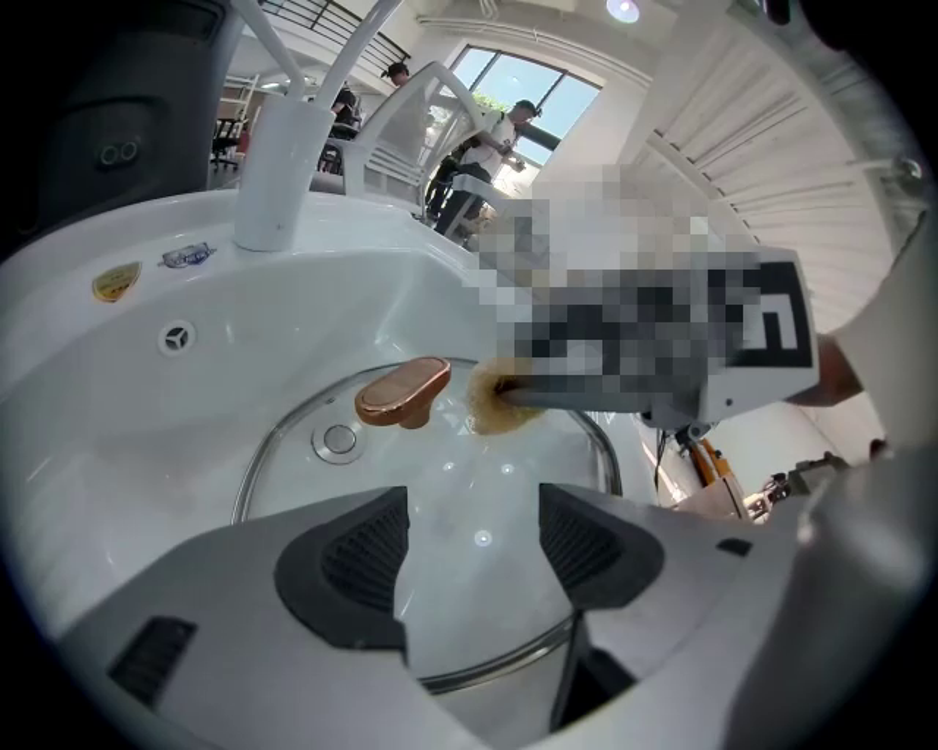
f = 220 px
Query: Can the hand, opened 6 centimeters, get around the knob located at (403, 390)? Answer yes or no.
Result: yes
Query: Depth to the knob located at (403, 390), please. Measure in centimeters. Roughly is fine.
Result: about 13 centimeters
